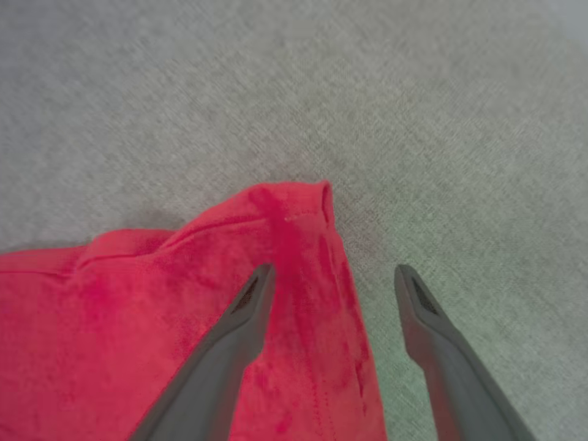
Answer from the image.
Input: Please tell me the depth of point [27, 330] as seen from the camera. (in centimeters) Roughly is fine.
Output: 13 centimeters
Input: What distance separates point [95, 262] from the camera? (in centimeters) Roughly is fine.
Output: 13 centimeters
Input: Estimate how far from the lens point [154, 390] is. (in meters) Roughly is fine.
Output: 0.13 meters
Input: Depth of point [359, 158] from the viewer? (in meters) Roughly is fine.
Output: 0.13 meters
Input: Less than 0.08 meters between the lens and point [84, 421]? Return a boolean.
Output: False
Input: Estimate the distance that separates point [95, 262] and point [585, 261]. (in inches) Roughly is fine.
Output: 9 inches
